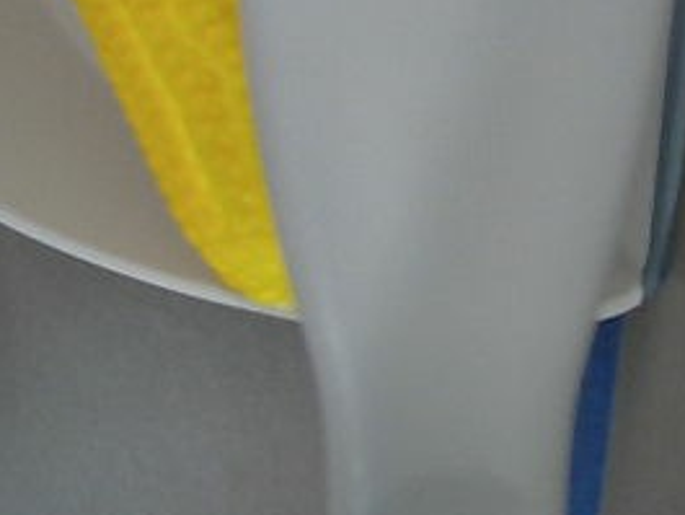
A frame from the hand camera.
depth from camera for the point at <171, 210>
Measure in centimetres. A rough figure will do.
That's 21 centimetres.
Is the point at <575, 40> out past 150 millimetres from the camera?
Nope
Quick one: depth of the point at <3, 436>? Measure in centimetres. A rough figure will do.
Approximately 35 centimetres.
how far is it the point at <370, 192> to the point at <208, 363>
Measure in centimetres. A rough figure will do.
Roughly 18 centimetres in a straight line.
